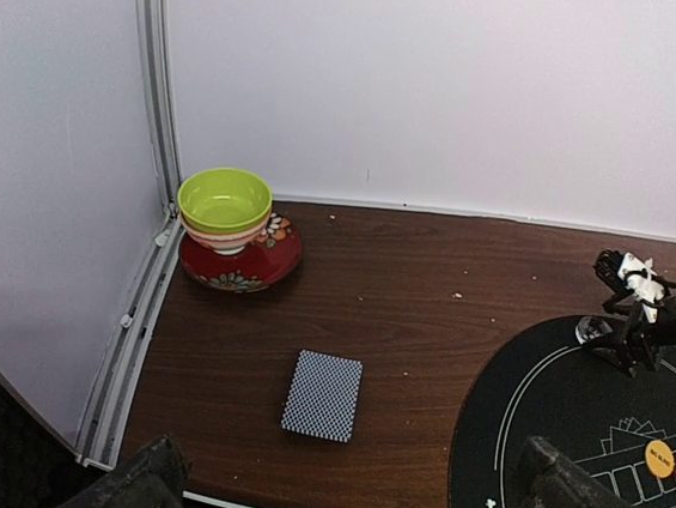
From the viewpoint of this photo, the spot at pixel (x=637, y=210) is 63.2 centimeters away.
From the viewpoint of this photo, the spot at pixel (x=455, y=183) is 61.3 centimeters away.
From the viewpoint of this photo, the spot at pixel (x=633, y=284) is 35.7 centimeters away.
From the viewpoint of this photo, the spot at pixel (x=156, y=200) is 56.9 centimeters away.
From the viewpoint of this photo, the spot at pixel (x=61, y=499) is 23.5 centimeters away.
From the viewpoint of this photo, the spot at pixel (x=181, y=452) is 31.5 centimeters away.
